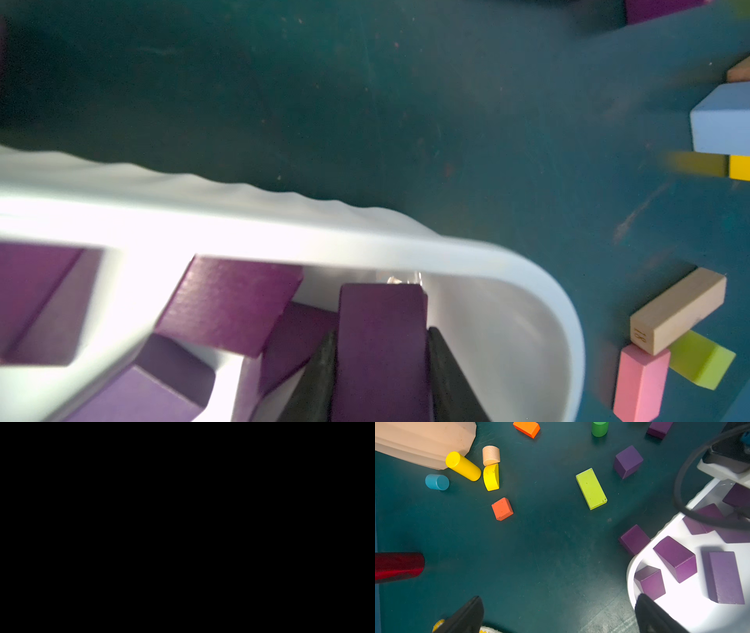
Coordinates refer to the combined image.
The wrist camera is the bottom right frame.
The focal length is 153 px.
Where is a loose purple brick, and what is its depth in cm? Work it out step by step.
Location: (634, 540)
Opposite edges: (625, 548), (644, 532)
Size in pixels = sqrt((644 - 625)**2 + (548 - 532)**2) = 25 px
Actual size ~ 3.4 cm
Depth = focal length * actual size / size in pixels = 153 * 3.4 / 25 = 20.8 cm
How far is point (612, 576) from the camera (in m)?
0.24
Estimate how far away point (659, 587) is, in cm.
20.1
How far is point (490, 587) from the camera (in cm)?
27.2
